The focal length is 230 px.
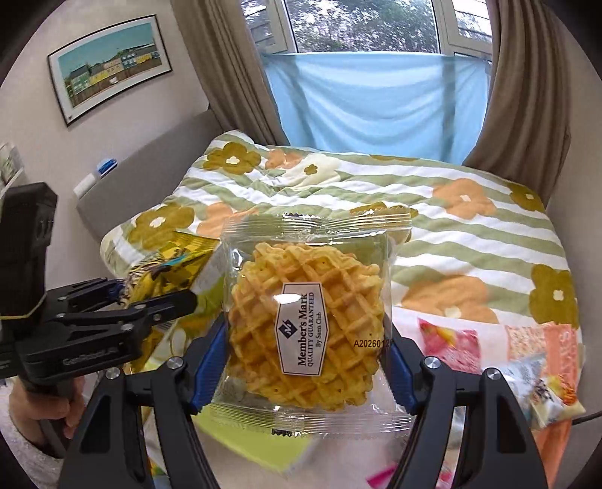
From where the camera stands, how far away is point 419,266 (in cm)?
56.8

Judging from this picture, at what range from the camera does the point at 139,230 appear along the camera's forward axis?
32.07 inches

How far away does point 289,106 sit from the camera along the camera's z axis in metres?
1.221

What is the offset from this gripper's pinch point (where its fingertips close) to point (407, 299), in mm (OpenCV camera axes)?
(268, 77, 403)

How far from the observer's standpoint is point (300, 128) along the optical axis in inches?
51.93

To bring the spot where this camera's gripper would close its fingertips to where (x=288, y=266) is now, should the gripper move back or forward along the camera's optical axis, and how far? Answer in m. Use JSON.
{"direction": "back", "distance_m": 0.021}

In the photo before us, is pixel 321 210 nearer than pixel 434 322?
No

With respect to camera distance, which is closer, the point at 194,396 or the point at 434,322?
the point at 194,396

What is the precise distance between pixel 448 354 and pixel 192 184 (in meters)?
1.149

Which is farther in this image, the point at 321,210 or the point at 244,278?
the point at 321,210

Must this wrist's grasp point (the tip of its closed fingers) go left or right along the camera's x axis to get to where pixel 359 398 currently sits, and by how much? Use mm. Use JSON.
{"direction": "right", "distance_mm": 27}

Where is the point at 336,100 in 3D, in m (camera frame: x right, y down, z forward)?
(0.206, -0.896, 1.106)

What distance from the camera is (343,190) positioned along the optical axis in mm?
896

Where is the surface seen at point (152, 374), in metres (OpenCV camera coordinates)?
(-0.058, 0.046, 0.067)

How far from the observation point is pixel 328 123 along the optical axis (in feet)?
4.044

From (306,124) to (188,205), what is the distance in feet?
2.904

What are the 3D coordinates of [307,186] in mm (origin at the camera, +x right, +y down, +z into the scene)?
(30, -294, 958)

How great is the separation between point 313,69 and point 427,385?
1.455 meters

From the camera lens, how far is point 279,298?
101 mm

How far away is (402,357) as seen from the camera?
0.082 m

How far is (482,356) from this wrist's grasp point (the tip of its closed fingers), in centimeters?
32.7

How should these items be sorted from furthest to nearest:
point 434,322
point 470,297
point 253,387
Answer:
1. point 470,297
2. point 434,322
3. point 253,387

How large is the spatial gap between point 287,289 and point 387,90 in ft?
4.374

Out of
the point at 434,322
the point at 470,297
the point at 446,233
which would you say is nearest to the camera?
the point at 434,322

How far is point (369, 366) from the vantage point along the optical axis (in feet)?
0.309

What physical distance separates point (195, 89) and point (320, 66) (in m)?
0.789

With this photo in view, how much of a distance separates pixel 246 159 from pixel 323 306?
1.181 m
